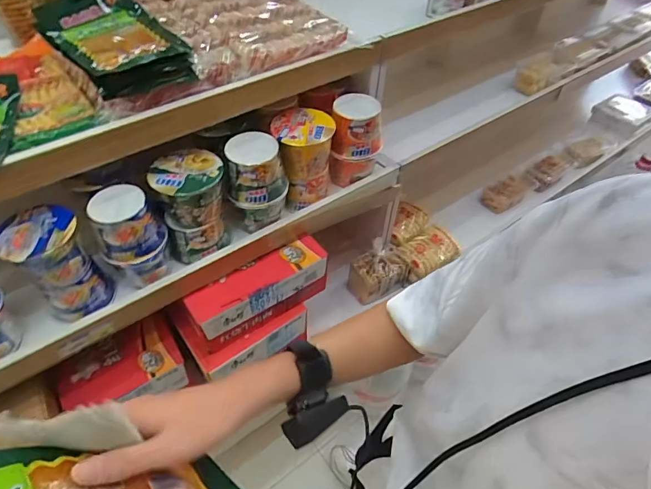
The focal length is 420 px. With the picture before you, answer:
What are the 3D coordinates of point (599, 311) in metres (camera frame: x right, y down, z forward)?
(0.159, 0.039, 0.247)

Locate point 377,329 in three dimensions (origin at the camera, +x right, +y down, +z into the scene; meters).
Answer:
(0.057, 0.093, 0.463)

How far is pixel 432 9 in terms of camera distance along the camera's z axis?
43.46 inches

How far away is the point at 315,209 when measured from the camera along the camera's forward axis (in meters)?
1.029

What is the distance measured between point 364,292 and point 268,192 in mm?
508

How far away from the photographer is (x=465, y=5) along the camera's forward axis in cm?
108.0

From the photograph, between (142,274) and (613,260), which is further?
(142,274)

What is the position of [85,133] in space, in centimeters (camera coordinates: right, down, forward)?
(-43.5, -20.1, 74.3)

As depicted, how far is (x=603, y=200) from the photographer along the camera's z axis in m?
0.265

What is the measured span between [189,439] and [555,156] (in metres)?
1.763

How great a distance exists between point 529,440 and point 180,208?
2.418ft

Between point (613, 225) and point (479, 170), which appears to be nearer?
point (613, 225)

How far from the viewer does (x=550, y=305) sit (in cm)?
28.2

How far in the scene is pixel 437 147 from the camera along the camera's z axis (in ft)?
3.825

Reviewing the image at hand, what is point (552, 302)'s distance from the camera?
0.922 feet

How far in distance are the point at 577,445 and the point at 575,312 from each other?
0.076m

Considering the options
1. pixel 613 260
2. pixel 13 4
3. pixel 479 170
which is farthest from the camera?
pixel 479 170

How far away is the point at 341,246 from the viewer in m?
1.468

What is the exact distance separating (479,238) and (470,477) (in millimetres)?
1316

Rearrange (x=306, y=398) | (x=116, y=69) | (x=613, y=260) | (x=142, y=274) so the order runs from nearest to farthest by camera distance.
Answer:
(x=613, y=260) → (x=306, y=398) → (x=116, y=69) → (x=142, y=274)

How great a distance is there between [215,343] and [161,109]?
522 mm

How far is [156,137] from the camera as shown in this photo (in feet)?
2.727

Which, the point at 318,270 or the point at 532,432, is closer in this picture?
the point at 532,432
